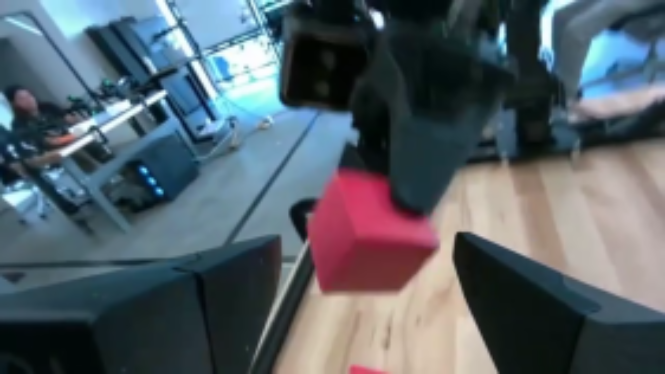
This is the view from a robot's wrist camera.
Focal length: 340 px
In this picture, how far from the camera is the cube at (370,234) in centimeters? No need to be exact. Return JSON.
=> {"answer_cm": 9}
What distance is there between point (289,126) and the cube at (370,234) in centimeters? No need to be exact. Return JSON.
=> {"answer_cm": 400}
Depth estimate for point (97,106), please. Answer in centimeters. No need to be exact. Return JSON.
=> {"answer_cm": 353}
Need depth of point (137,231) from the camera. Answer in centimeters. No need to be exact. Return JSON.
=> {"answer_cm": 311}
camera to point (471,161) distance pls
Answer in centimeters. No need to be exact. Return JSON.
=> {"answer_cm": 64}
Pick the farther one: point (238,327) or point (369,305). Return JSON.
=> {"answer": "point (369,305)"}
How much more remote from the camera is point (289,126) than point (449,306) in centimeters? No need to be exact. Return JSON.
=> {"answer_cm": 356}
